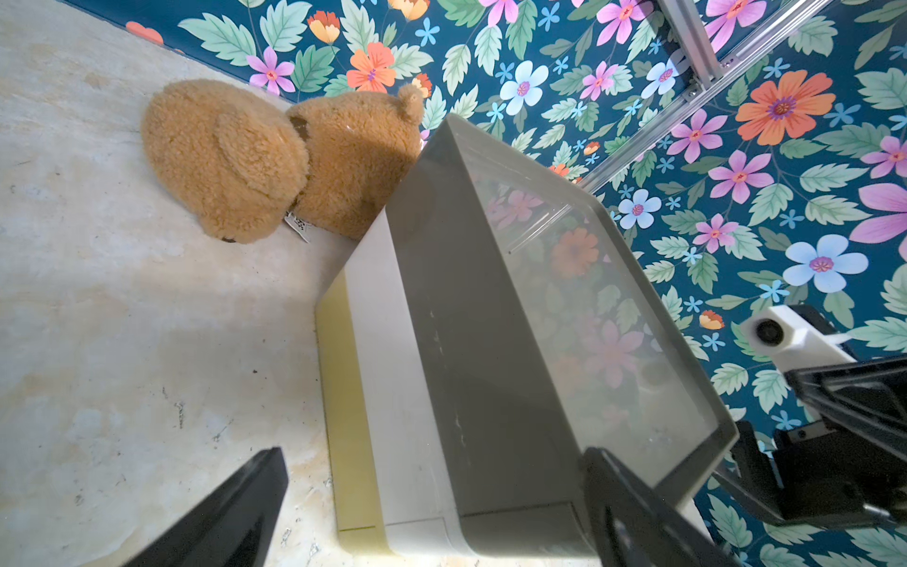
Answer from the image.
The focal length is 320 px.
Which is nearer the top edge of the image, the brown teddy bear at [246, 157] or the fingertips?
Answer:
The brown teddy bear at [246, 157] is closer to the top edge than the fingertips.
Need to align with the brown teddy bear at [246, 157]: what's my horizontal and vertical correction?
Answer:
Aligning the claw with the brown teddy bear at [246, 157] in the gripper frame takes 13.7 centimetres left and 6.3 centimetres up.
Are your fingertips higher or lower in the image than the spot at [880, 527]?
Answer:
In the image, the fingertips appear higher than the spot at [880, 527].
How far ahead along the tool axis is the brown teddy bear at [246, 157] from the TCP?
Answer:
Projected onto the approach axis, the distance from the fingertips to the brown teddy bear at [246, 157] comes to 17.8 centimetres.
